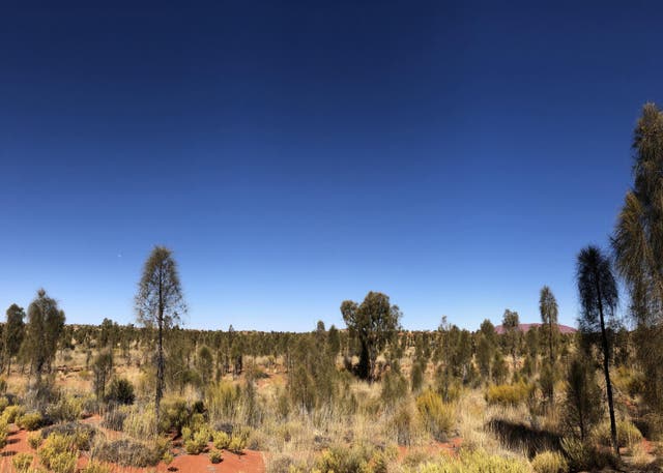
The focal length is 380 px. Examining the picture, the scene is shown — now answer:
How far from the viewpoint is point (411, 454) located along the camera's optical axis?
958cm

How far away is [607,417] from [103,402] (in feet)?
59.5

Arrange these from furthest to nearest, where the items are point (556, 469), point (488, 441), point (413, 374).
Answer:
point (413, 374) → point (488, 441) → point (556, 469)

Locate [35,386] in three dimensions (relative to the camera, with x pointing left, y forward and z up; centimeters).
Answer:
(1222, 1562, -621)

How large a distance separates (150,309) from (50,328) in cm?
1163

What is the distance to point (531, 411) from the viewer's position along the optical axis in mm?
15734

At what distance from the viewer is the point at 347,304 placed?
32.0 meters

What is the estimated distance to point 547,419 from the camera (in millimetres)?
14250

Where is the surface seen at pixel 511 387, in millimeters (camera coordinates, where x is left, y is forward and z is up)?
(-8875, 18672, -7469)

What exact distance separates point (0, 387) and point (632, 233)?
22.6 meters

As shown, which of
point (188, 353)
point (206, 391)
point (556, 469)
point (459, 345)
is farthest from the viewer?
point (188, 353)

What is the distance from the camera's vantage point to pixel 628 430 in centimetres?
1145

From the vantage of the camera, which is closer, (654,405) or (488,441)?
(654,405)

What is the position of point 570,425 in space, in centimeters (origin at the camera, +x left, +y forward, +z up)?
(-693, 1098, -550)

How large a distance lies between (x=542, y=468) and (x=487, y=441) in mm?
2402

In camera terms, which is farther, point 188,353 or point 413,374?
point 188,353

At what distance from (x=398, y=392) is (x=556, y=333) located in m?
15.5

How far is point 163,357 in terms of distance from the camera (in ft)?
36.0

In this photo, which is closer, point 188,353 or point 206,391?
point 206,391

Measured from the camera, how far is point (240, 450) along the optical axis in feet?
33.3

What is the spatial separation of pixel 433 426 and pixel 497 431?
6.95 feet

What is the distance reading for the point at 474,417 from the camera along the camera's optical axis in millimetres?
14688

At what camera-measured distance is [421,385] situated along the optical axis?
21.1m
